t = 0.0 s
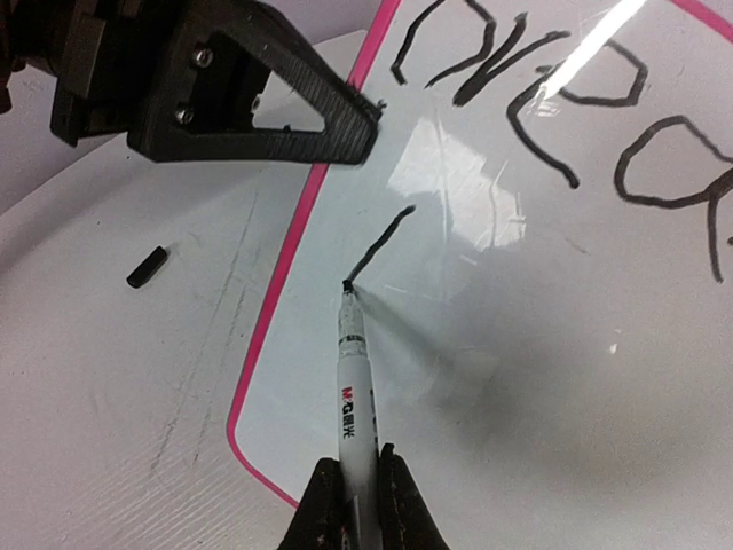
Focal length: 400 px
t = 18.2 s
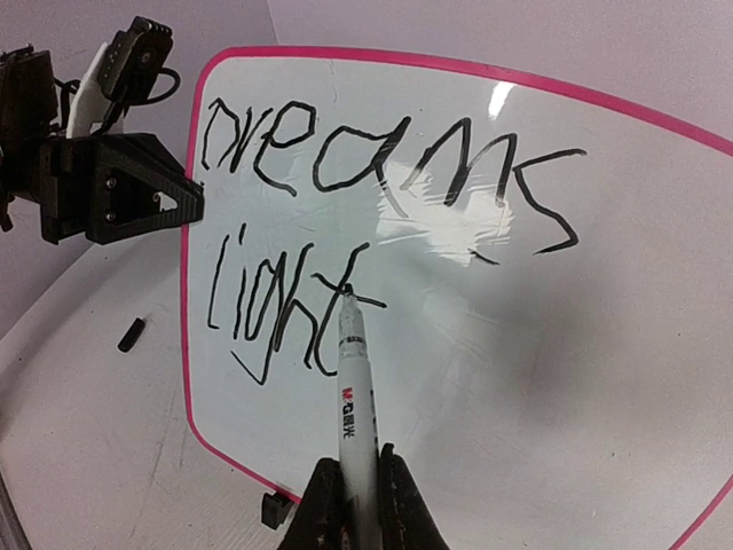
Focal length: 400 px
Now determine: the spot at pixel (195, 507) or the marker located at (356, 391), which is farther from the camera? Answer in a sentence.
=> Of the spot at pixel (195, 507) and the marker located at (356, 391), the one sitting further away is the spot at pixel (195, 507).
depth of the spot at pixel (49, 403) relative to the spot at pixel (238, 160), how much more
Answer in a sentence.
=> The additional distance from the camera to the spot at pixel (49, 403), beyond the spot at pixel (238, 160), is 0.151 m.
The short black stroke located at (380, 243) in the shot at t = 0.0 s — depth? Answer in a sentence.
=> From the lens, the short black stroke located at (380, 243) in the shot at t = 0.0 s is about 0.132 m away.
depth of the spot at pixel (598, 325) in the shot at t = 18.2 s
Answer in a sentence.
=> The distance between the lens and the spot at pixel (598, 325) in the shot at t = 18.2 s is 0.141 m.
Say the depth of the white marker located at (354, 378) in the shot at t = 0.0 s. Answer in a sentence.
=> Measured from the camera, the white marker located at (354, 378) in the shot at t = 0.0 s is 0.103 m away.
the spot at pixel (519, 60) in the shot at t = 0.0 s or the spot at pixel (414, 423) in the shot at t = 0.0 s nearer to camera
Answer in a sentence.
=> Comparing the spot at pixel (519, 60) in the shot at t = 0.0 s and the spot at pixel (414, 423) in the shot at t = 0.0 s, the smaller distance from the camera belongs to the spot at pixel (519, 60) in the shot at t = 0.0 s.
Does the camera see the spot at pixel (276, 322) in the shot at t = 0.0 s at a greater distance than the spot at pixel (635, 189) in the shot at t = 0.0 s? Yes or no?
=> Yes.
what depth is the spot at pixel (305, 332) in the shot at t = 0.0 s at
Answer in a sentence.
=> The depth of the spot at pixel (305, 332) in the shot at t = 0.0 s is 0.156 m.
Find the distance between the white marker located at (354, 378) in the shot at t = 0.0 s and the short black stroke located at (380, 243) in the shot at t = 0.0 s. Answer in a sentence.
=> Going straight from the white marker located at (354, 378) in the shot at t = 0.0 s to the short black stroke located at (380, 243) in the shot at t = 0.0 s covers 0.049 m.
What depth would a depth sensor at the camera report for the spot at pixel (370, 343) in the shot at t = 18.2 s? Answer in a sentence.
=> From the lens, the spot at pixel (370, 343) in the shot at t = 18.2 s is about 0.187 m away.
